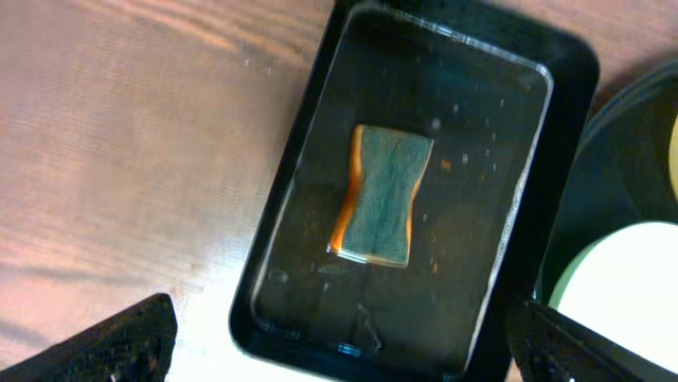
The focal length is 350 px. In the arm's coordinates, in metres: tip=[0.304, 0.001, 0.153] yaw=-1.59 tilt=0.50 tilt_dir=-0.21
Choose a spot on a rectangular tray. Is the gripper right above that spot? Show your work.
Rectangular tray: at (446, 70)
Going straight down, the gripper lands at: (317, 245)
Offset right in the picture: about 0.096 m
Offset up in the picture: about 0.133 m
Picture right, in the arm's axes = (cos(yaw), sin(yaw)) = (cos(-1.59), sin(-1.59)) = (-0.019, -1.000)
Picture up, in the arm's axes = (-sin(yaw), cos(yaw)) = (1.000, -0.019)
Move = offset right * picture right + offset up * picture up = 0.096 * (-0.019, -1.000) + 0.133 * (1.000, -0.019) = (0.131, -0.099) m
Goal = tip + move = (0.304, 0.001) + (0.131, -0.099) = (0.435, -0.098) m
Distance to move = sqrt(0.131^2 + (-0.099)^2) = 0.164 m
Lined up (within 0.02 m)? 0.164 >= 0.02, so no
